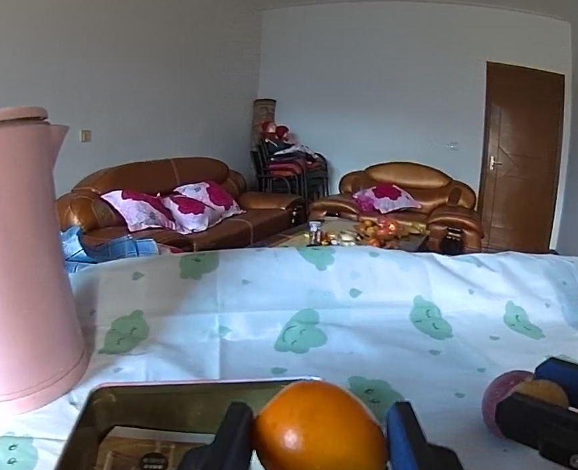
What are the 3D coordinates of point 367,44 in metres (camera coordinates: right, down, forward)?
(0.822, -2.191, 4.187)

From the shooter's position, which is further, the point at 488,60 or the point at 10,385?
the point at 488,60

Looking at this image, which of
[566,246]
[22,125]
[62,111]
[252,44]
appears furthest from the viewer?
[252,44]

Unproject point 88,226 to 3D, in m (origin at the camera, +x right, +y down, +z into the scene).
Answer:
(-1.211, -0.095, 2.260)

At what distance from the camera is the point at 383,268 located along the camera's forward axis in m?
0.456

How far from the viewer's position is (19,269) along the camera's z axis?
0.257m

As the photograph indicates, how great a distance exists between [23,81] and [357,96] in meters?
3.347

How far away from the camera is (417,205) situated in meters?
3.528

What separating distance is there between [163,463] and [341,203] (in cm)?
344.4

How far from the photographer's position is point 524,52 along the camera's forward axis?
11.614ft

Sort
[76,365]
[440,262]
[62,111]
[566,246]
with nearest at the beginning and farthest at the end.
[76,365]
[440,262]
[62,111]
[566,246]

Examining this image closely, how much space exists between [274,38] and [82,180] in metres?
3.067

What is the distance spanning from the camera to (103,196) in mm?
2445

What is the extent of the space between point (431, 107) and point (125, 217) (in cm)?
325.9

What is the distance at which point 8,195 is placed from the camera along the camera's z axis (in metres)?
0.245

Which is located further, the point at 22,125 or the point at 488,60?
the point at 488,60

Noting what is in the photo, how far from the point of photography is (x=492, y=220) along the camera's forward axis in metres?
3.983

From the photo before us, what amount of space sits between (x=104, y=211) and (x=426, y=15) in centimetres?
379.6

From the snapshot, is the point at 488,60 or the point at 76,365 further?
the point at 488,60

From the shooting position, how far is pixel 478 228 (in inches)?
126.40

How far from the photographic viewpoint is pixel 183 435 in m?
0.235

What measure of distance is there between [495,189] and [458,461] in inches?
174.70

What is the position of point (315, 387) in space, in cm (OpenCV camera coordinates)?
(0.7, 4.3, 10.9)
